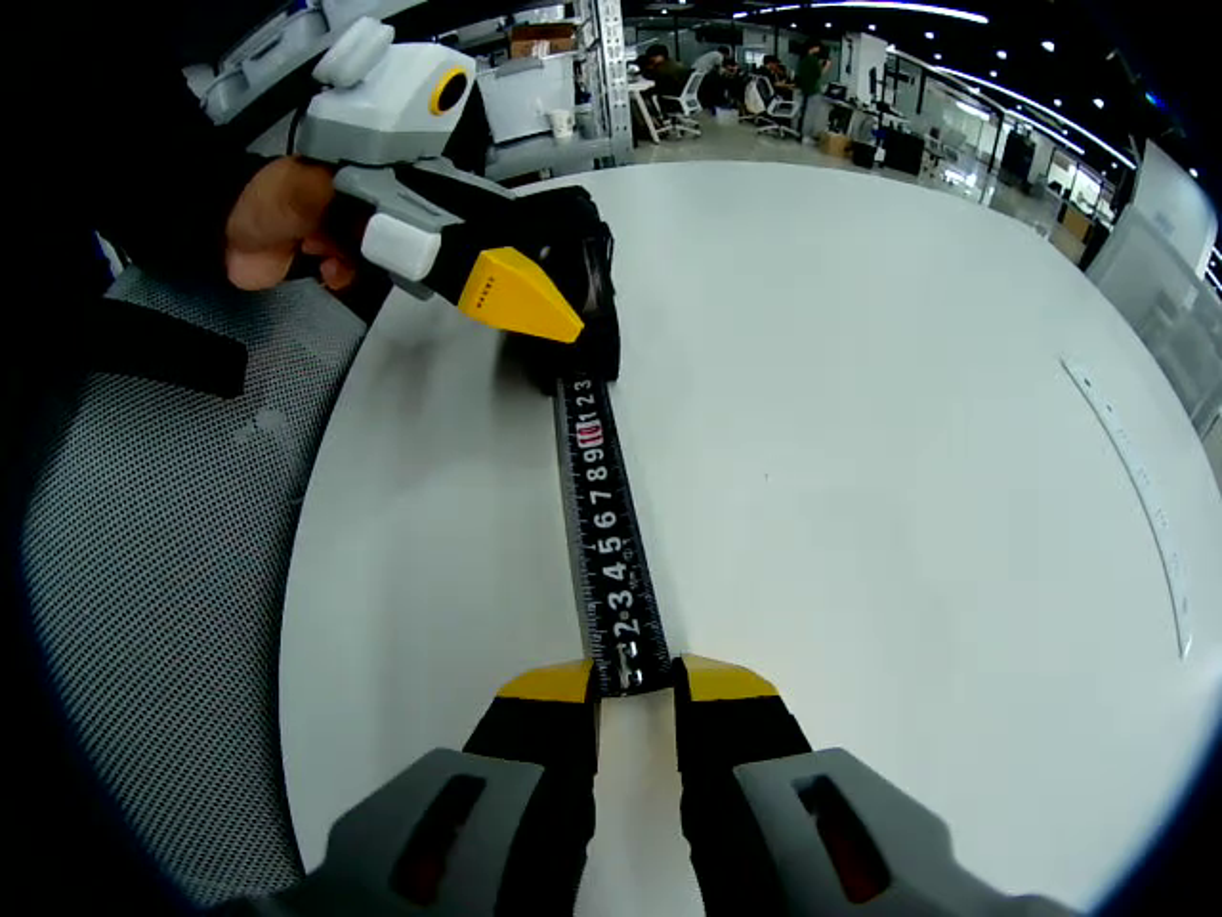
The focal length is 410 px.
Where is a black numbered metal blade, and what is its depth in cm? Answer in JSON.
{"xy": [617, 602], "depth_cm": 12.4}
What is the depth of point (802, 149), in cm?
288.6
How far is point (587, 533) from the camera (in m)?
0.14
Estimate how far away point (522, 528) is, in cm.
15.9
